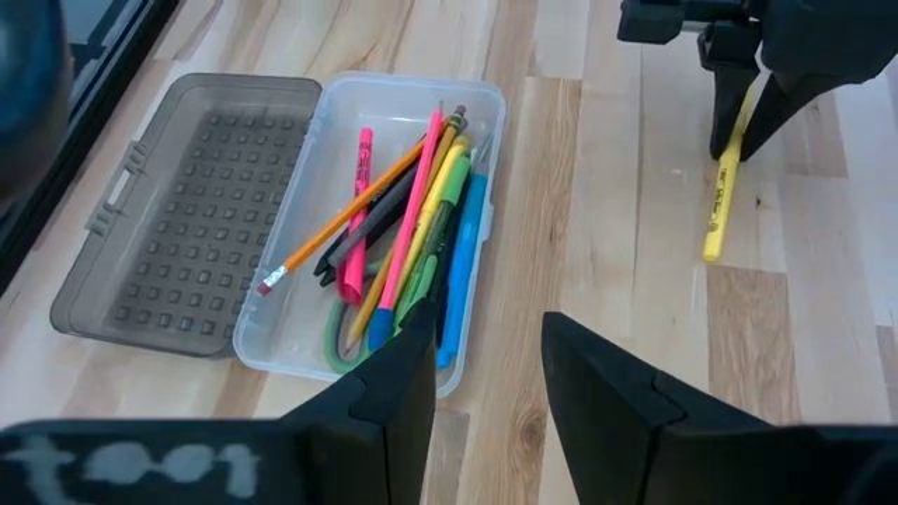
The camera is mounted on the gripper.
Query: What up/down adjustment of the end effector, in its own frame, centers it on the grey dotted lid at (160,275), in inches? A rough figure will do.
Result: 3 down
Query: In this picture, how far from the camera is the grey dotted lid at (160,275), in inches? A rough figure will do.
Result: 13
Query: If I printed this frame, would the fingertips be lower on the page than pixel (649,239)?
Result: yes
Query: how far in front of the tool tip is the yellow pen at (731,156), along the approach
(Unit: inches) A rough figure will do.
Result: 8
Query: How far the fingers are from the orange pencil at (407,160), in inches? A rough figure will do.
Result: 9
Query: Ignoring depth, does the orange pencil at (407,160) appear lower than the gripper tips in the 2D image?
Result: no
